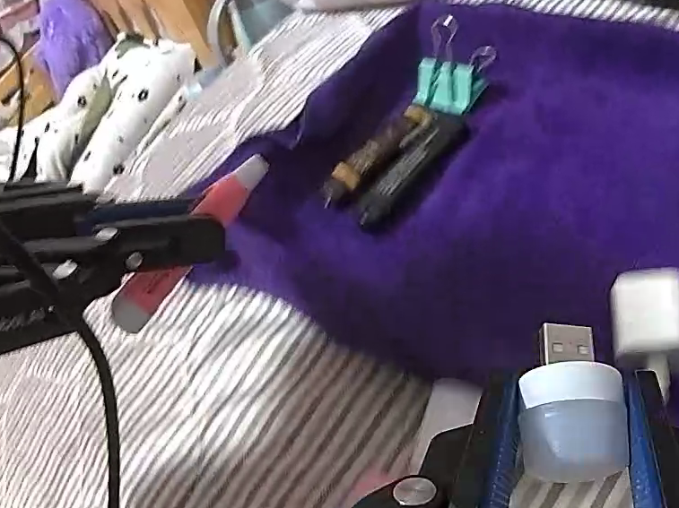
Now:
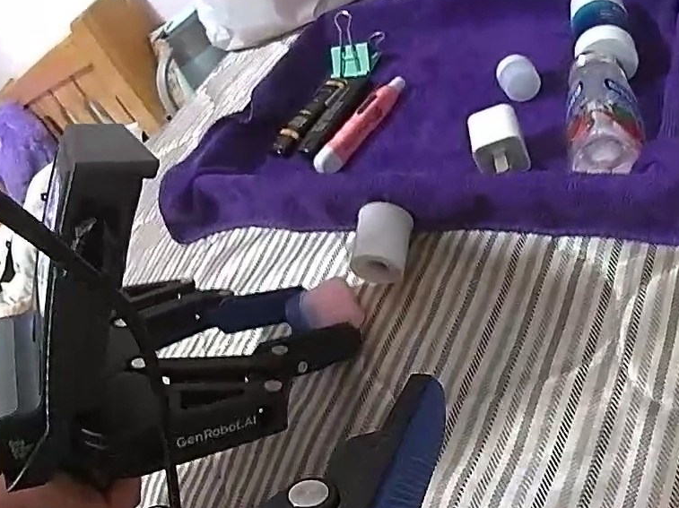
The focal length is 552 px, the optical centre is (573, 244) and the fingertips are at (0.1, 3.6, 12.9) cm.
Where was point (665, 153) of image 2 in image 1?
out of view
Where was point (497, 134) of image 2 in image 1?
[660, 335]
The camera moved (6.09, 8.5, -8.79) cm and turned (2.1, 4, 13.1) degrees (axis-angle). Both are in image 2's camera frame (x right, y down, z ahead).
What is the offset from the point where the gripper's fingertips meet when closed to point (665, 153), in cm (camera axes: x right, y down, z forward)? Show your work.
Same point in image 1: out of view, so can't triangulate
Depth ≈ 22.2 cm
Right of the camera = (x - centre x) * depth / focal length = (665 - 573) * 22.2 / 552 = 3.7 cm
Down from the camera = (y - centre y) * depth / focal length = (153 - 244) * 22.2 / 552 = -3.7 cm
Offset = (right, down, depth) - fingertips = (3.7, -3.7, 22.2) - (0.1, 3.6, 12.9) = (3.6, -7.3, 9.3) cm
Would closing now pinch that exact spot? no
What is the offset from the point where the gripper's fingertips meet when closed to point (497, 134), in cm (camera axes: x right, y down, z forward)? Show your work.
Same point in image 1: (660, 335)
Lens distortion: small
With the camera's turn undone = (660, 335) rotated by (-2.1, -4, -13.1) degrees = (642, 337)
Parallax in y = 337 - 134 = 203 px
Pixels from centre = 337 - 244 = 93 px
Depth = (focal length * move down - pixels from centre * move ahead) / parallax = (552 * 8.5 - 93 * (-8.79)) / 203 = (4692 - (-817.47)) / 203 = 5509.47 / 203 = 27.1 cm
Right of the camera = (x - centre x) * depth / focal length = (497 - 573) * 27.1 / 552 = -3.7 cm
Down from the camera = (y - centre y) * depth / focal length = (134 - 244) * 27.1 / 552 = -5.4 cm
Offset = (right, down, depth) - fingertips = (-3.7, -5.4, 27.1) - (0.1, 3.6, 12.9) = (-3.8, -9.0, 14.2) cm
Would closing now pinch that exact spot? no
